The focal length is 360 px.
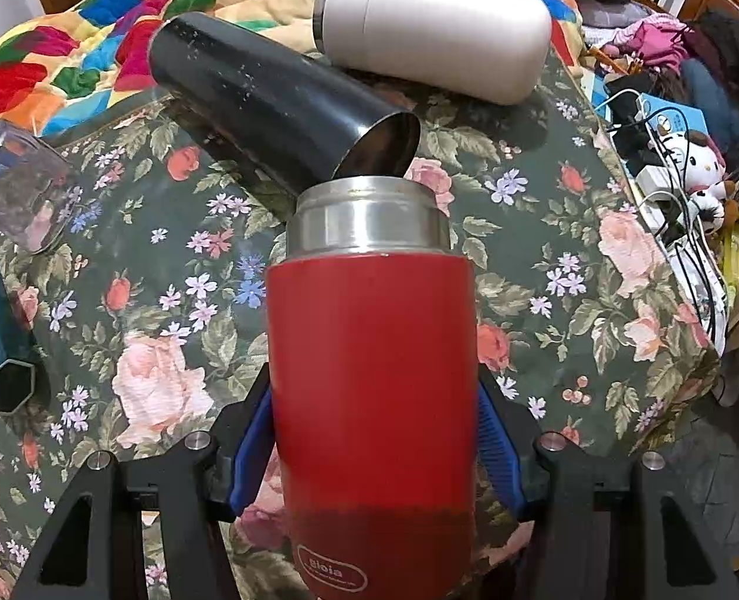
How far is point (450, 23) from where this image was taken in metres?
0.15

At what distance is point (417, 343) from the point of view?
81mm

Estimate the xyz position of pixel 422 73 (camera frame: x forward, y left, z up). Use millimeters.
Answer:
(182, -31, 134)

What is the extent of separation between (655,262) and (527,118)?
0.417ft

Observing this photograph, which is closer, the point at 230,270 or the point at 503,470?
the point at 503,470

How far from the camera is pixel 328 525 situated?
0.248 feet

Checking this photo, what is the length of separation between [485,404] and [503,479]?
2.3 centimetres

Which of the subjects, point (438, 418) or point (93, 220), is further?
point (93, 220)

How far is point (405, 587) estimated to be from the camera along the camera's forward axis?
7.2 cm

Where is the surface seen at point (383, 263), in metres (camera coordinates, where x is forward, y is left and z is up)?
(0.080, -0.003, 0.008)

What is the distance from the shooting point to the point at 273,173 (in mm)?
147

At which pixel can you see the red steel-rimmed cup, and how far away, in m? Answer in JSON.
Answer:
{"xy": [373, 399], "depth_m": 0.077}

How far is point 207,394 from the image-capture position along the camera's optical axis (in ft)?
0.48

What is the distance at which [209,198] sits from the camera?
17.6 cm

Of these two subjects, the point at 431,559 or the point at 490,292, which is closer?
the point at 431,559

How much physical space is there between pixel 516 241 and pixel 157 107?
0.851 ft

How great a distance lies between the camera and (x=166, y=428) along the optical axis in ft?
0.45

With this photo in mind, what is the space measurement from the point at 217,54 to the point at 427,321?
171 mm
